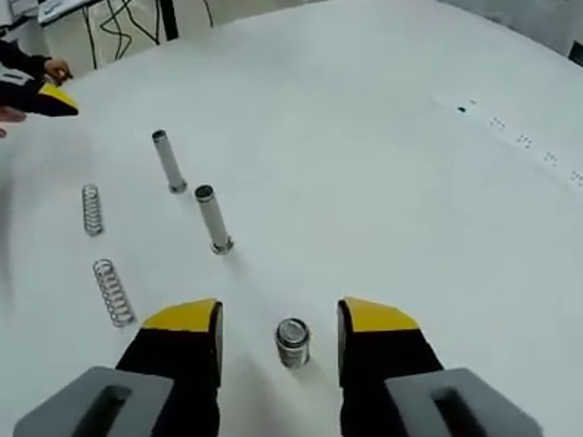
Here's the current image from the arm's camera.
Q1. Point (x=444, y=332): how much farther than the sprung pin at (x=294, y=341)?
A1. 2 inches

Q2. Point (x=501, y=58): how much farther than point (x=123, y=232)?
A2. 9 inches

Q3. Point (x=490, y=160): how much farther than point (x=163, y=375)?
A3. 8 inches

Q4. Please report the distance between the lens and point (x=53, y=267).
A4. 8 inches

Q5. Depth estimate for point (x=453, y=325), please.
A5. 7 inches

